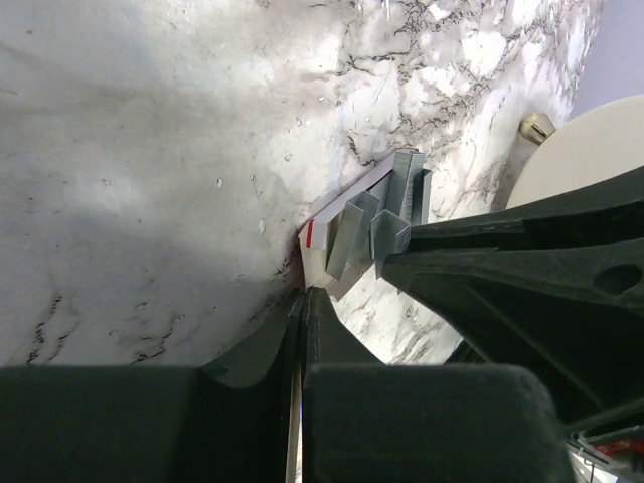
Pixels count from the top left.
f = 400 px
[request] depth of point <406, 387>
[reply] 3.2 centimetres
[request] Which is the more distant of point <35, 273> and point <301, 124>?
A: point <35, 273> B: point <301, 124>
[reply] B
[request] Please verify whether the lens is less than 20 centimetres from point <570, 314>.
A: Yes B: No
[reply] A
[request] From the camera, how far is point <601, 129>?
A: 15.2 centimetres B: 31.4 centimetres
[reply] B
